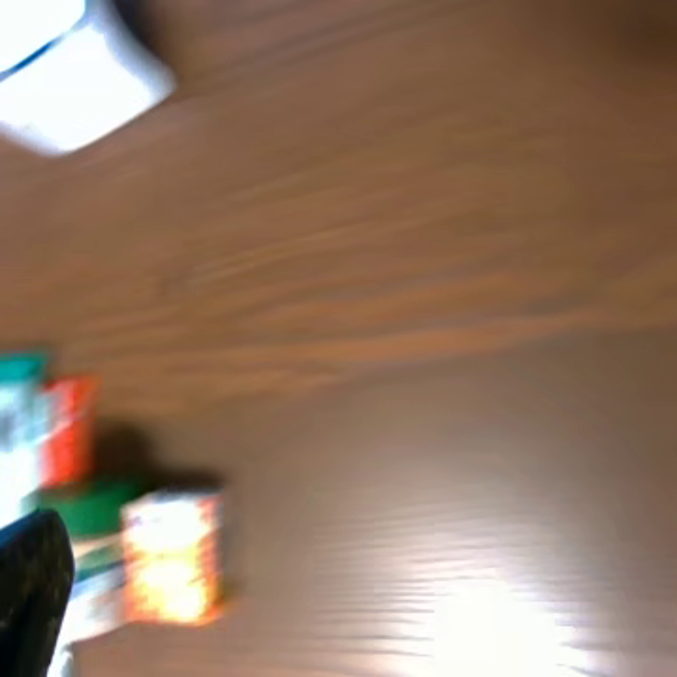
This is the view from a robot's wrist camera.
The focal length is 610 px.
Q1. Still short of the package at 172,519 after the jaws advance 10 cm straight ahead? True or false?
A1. true

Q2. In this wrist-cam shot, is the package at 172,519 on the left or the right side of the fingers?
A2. left

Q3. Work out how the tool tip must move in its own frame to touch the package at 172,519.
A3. left: 12.0 cm, then down: 18.1 cm, then forward: 21.5 cm

